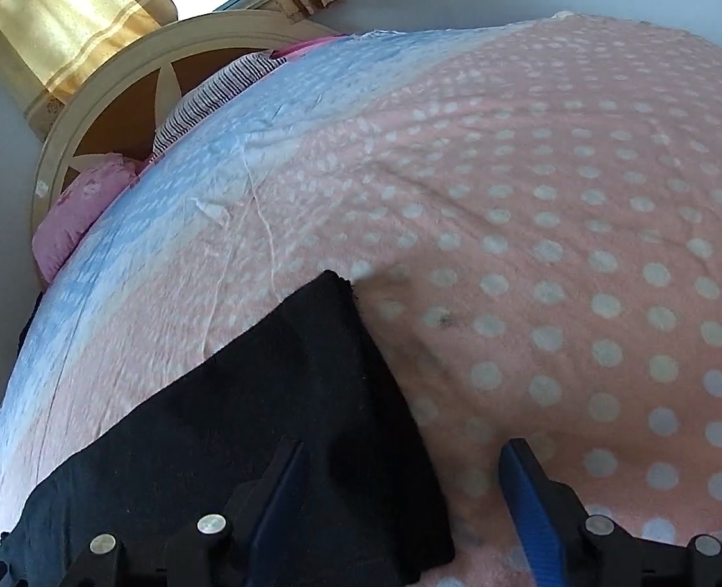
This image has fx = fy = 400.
<question>Measure how much further back pixel [447, 203] is relative to pixel [574, 349]. Reply in plain English.</question>
<answer>by 71 mm</answer>
<question>Measure how much further back the pants @ [248, 405] is relative to pixel [435, 550]. Reply in plain English.</question>
<answer>by 64 mm</answer>
<question>Measure how much further back pixel [433, 6] is relative to pixel [381, 332]. Reply in plain English.</question>
<answer>by 1474 mm</answer>
<question>Measure how much further back pixel [142, 376] is relative to pixel [588, 493]. Reply in plain English.</question>
<answer>by 172 mm</answer>
